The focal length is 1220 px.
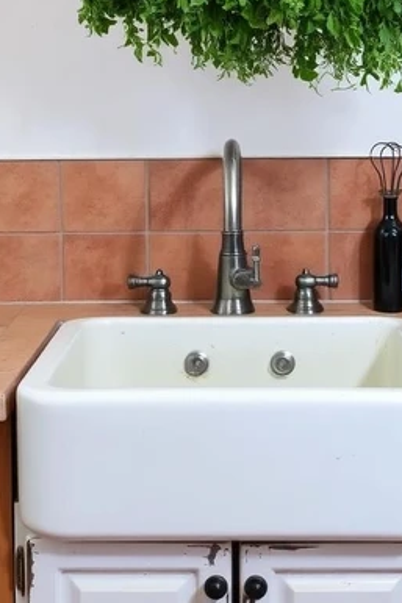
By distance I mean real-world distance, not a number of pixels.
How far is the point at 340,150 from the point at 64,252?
57 centimetres

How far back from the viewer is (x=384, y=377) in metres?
2.20

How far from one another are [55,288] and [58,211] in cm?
15

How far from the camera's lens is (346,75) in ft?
7.53

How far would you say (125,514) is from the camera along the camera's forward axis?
1843 millimetres

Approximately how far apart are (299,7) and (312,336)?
71cm

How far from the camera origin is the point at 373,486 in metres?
1.82

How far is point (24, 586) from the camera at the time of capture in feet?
6.33

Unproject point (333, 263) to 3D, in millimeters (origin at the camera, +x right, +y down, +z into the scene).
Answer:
(259, -75, 2388)

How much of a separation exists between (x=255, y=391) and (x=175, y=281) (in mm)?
628

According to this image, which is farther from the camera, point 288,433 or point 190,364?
point 190,364

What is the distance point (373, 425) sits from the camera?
1802mm

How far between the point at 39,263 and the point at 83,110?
1.02 feet

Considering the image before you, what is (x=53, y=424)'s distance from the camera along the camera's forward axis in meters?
1.82

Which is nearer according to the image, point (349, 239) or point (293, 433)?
point (293, 433)

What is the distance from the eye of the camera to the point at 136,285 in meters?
2.27

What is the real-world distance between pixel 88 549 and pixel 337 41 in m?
0.85

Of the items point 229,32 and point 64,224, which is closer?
point 229,32

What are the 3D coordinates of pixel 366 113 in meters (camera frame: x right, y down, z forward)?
(0.32, -0.37, 2.36)

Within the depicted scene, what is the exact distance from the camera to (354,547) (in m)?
1.88

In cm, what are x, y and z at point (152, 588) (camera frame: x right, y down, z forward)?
(-7, 43, 190)
